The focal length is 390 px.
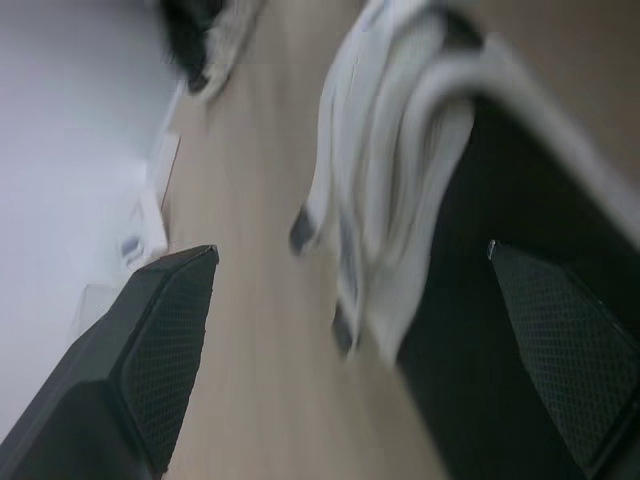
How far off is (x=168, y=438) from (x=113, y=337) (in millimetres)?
22

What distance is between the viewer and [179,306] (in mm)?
74

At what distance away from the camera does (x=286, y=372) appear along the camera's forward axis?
0.231 m

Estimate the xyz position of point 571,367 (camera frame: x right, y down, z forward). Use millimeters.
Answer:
(45, 23, 70)

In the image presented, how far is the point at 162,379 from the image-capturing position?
6.7cm

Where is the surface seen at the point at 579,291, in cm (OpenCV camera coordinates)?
(4.5, 0.9, 6.8)

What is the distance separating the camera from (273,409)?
0.764 ft

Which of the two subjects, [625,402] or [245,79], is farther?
[245,79]

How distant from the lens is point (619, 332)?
0.198 ft

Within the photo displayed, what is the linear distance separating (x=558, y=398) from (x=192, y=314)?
7.3 cm

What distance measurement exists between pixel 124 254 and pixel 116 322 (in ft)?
2.050

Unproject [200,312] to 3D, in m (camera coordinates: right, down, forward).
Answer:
(-0.027, 0.016, 0.086)

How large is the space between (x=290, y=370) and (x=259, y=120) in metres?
0.245

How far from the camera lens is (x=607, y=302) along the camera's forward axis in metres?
0.065

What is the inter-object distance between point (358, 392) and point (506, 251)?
0.348 ft

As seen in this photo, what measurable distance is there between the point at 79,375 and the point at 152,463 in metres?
0.020

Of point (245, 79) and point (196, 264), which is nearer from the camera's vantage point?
point (196, 264)

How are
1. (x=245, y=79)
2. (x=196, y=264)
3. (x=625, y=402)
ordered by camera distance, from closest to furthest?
1. (x=625, y=402)
2. (x=196, y=264)
3. (x=245, y=79)

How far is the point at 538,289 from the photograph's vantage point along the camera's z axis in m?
0.080

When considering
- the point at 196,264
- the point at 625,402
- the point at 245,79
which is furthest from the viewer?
the point at 245,79

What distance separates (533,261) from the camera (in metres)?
0.082

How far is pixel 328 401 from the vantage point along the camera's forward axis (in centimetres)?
19.1
